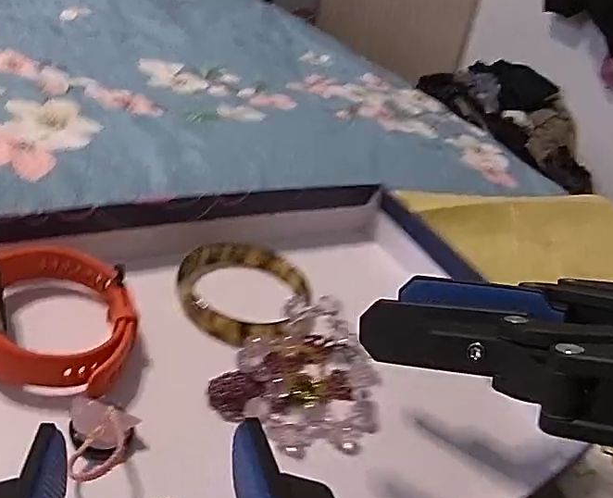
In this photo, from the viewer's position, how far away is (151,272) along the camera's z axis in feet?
0.827

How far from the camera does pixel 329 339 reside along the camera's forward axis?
0.802ft

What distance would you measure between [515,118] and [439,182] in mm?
1075

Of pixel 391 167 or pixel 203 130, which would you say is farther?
pixel 391 167

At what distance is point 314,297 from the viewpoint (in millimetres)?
274

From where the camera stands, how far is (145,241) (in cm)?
25.2

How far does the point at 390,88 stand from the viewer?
38.38 inches

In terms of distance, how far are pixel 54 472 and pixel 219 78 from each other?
30.91 inches

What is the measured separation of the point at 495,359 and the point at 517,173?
726 mm

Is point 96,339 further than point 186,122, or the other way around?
point 186,122

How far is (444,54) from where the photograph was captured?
206.1 cm

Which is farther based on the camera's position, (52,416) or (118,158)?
(118,158)

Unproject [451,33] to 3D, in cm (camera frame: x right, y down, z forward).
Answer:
(58.4, -79.8, 201.0)

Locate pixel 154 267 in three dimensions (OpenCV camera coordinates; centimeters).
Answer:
(-6.9, 0.8, 25.4)

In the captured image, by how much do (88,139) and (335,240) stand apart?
0.924ft

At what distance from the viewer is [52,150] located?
44.2 cm

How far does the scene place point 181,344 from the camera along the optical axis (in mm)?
222

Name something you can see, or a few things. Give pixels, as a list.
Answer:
- orange watch band (59, 326)
- tortoiseshell bangle (242, 289)
